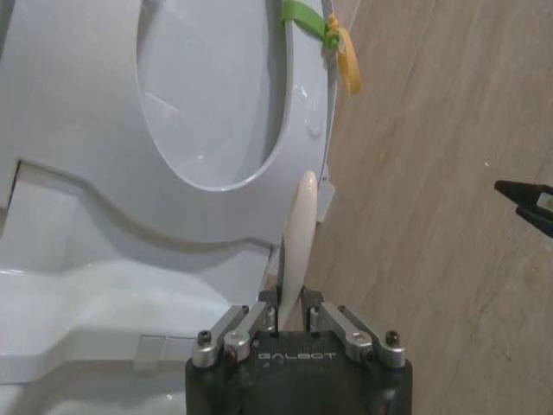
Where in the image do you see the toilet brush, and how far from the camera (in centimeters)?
(298, 233), 16.8 centimeters

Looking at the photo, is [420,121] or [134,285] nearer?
[134,285]

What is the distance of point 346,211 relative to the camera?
2.494 ft

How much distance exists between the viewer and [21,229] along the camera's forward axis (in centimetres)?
28.1

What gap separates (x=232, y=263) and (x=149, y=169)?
16.1 cm

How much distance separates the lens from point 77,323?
0.302m

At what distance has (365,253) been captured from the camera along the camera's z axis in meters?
0.689

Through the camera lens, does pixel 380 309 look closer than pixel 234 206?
No

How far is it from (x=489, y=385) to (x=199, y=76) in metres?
0.593

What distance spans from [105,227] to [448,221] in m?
0.607

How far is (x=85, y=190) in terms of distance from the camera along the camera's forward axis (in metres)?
0.306

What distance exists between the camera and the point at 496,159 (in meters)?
0.536

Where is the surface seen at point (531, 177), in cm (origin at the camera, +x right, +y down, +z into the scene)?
(45.4, -4.6, 49.1)

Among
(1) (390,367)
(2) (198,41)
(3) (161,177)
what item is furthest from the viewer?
(2) (198,41)

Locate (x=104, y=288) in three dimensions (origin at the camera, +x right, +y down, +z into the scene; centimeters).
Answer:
(-20.5, 6.8, 33.1)

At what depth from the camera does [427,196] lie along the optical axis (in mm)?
614

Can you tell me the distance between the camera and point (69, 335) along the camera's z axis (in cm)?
29.6

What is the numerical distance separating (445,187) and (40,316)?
68.4 centimetres

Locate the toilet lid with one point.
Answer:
[173, 104]
